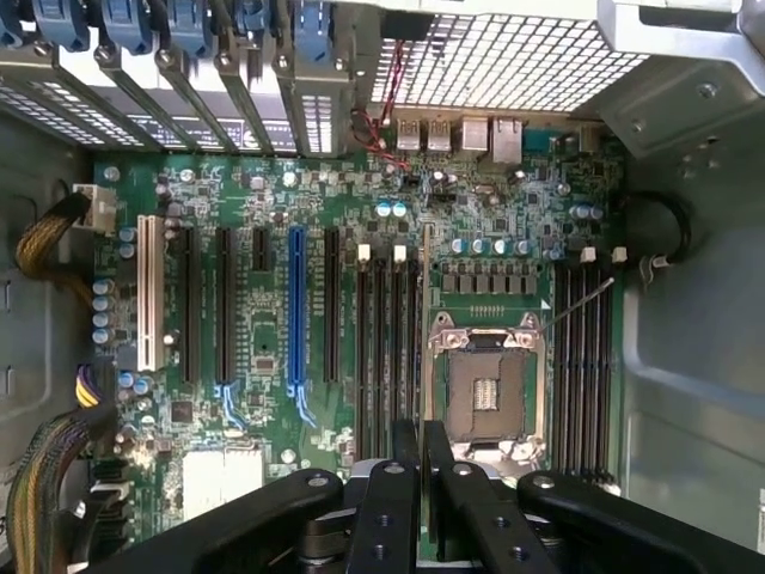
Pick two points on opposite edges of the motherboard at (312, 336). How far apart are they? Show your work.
True size: about 28.8 cm
Edges: (96, 349), (575, 322)
Size in the image = sqrt((575 - 96)^2 + (349 - 322)^2) = 480 px
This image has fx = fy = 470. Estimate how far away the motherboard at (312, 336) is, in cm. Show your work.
Distance from the camera = focal length * true size / size in the image = 470 * 28.8 / 480 = 28.2 cm
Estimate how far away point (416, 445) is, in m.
0.129
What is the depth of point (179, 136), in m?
0.242
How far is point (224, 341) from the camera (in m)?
0.266
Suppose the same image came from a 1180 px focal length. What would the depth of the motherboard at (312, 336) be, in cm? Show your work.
Distance from the camera = focal length * true size / size in the image = 1180 * 28.8 / 480 = 70.8 cm
